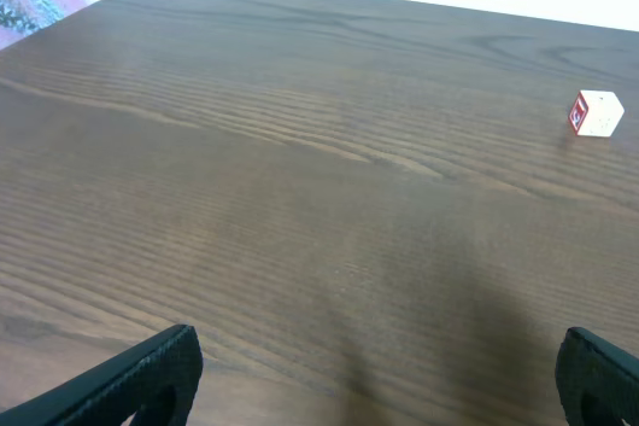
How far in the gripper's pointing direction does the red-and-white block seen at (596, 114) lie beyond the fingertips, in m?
0.269
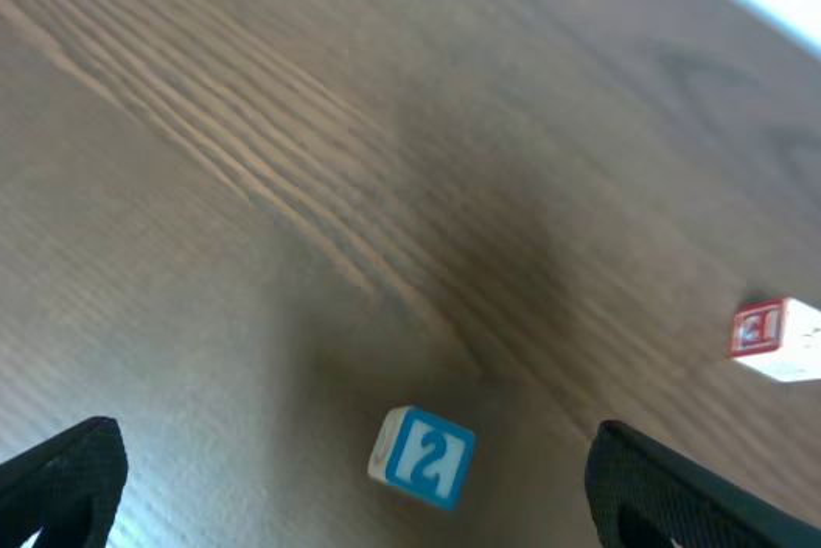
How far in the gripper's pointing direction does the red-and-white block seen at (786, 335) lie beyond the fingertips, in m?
0.133
